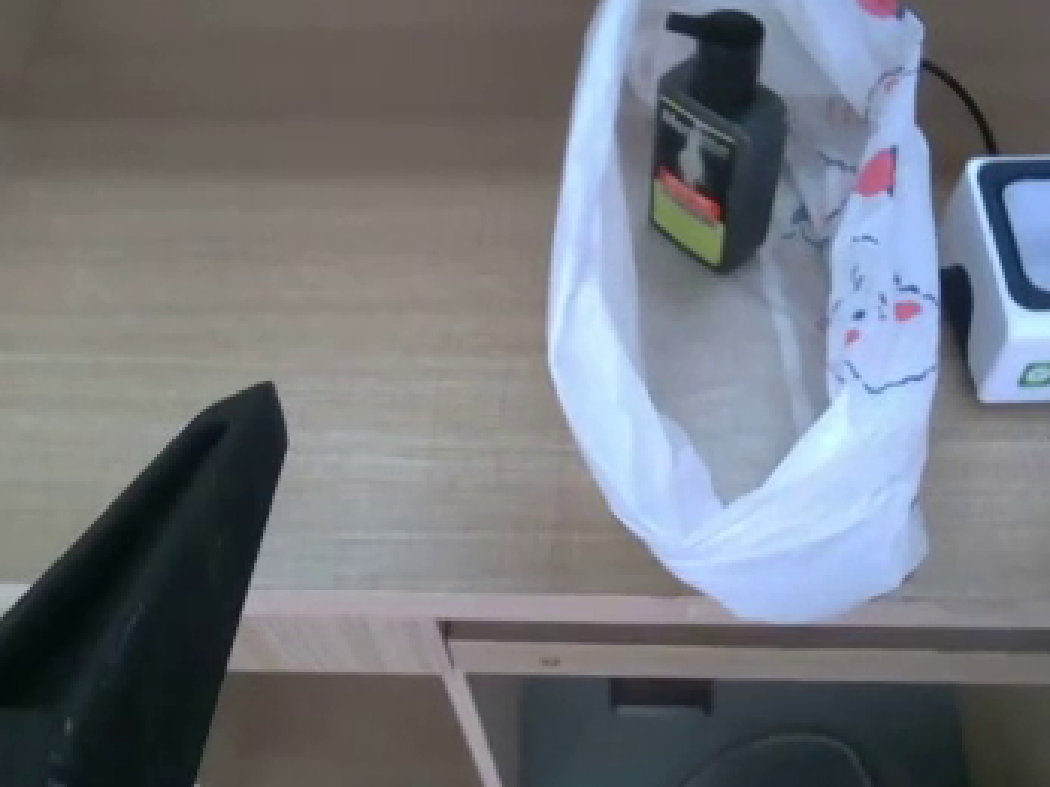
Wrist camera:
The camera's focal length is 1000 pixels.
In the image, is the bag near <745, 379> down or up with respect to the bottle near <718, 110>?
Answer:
Down.
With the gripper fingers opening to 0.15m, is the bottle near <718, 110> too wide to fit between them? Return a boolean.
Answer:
False
